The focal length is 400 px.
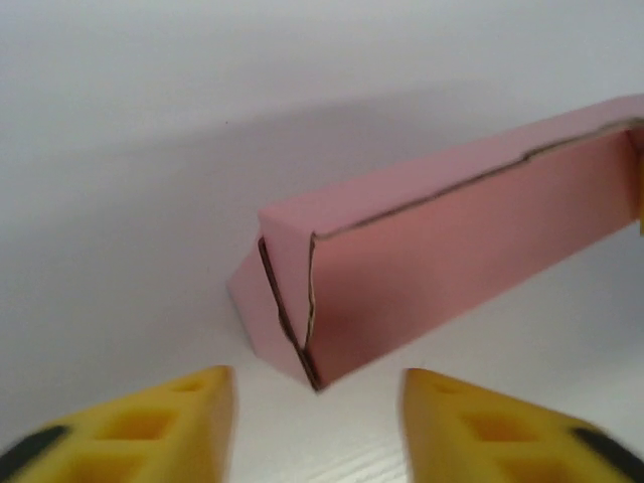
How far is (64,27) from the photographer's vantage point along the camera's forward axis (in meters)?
0.20

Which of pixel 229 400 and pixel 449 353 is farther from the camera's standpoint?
pixel 449 353

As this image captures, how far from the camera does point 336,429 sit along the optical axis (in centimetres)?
18.3

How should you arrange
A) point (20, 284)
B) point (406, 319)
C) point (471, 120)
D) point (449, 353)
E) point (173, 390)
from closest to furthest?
point (173, 390)
point (406, 319)
point (20, 284)
point (449, 353)
point (471, 120)

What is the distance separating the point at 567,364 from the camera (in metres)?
0.23

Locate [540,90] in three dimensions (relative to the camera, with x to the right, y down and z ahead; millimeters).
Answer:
(161, -110, 283)

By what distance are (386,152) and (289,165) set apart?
6.1 cm

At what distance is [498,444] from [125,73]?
0.727 ft

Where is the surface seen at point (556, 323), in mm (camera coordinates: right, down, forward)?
(141, 49, 232)

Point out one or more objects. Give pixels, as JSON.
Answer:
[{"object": "paper box", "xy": [453, 252]}]

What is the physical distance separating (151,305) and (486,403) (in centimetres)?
15.0

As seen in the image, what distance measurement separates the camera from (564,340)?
0.755 feet

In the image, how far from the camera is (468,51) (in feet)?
0.89

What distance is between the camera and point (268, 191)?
206mm

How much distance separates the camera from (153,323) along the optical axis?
17.5 centimetres

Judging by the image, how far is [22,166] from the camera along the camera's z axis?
0.18 meters

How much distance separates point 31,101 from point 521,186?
0.701 feet

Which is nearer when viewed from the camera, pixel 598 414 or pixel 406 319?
pixel 406 319
